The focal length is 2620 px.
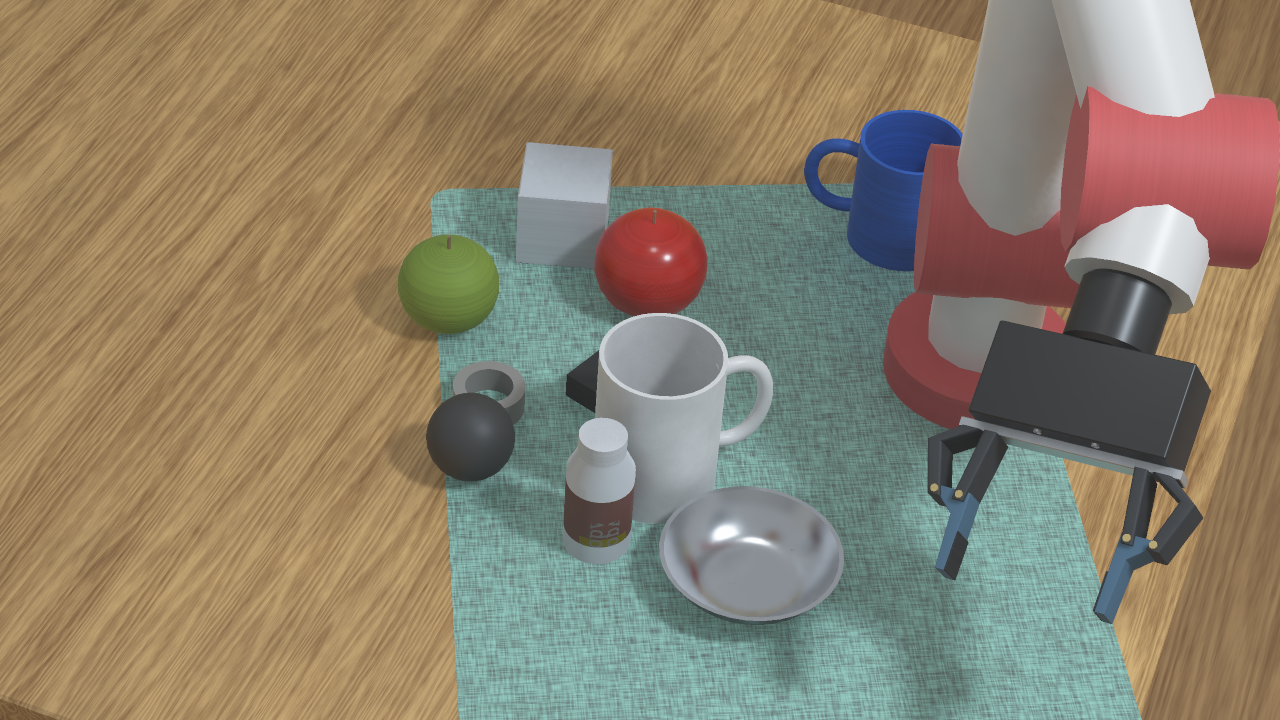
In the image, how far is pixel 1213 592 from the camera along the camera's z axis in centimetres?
277.7

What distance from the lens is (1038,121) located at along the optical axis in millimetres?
1581

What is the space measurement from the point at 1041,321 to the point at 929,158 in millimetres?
136

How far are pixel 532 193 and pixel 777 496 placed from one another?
11.88 inches

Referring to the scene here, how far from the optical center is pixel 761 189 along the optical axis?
192.8 centimetres

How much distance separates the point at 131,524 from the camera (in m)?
1.64

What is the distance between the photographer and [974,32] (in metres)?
3.52

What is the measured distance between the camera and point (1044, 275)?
166.4cm

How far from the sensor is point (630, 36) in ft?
6.77

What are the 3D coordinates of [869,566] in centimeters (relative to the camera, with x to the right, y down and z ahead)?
(14.4, 13.0, 165.0)

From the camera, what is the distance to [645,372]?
1683mm

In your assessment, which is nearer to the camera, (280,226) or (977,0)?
(280,226)

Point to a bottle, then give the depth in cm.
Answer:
(599, 493), 159.6 cm

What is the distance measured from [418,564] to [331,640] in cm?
8.1

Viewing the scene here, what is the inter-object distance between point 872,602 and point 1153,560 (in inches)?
9.86

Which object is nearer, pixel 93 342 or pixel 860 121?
pixel 93 342

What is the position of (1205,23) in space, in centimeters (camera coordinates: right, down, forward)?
(77.0, -45.8, 356.9)

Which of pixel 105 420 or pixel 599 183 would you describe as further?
pixel 599 183
